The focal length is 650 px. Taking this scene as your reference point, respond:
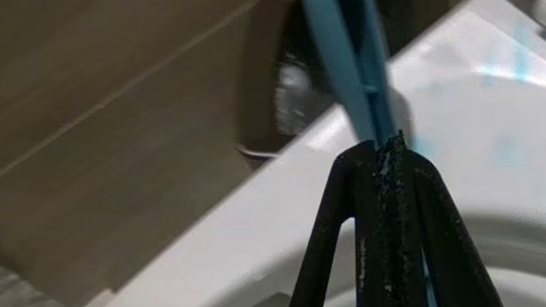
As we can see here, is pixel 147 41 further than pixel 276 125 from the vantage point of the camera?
Yes

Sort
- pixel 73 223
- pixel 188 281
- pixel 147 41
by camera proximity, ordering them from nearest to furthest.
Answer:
pixel 188 281 < pixel 147 41 < pixel 73 223

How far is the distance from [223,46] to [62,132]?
7.14 inches

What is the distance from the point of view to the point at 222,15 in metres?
0.655

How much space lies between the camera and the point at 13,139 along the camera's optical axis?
2.111 feet

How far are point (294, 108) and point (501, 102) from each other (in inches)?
10.46

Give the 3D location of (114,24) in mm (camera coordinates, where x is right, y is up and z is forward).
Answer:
(-142, 117, 614)

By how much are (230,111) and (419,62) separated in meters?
0.412

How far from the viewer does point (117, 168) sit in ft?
2.374

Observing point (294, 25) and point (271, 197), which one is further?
point (294, 25)

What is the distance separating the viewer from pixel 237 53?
692 millimetres

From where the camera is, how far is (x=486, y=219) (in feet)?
0.967

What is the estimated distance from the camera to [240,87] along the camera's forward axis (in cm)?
56.1

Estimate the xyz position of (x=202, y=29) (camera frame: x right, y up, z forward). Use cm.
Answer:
(-6.8, 12.1, 65.7)

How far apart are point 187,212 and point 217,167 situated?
0.246 feet

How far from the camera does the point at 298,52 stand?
607 mm

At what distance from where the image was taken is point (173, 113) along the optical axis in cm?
70.7

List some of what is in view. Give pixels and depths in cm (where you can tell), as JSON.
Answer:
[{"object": "toilet bowl", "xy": [528, 164], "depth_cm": 29.3}, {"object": "toilet brush", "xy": [344, 23]}]
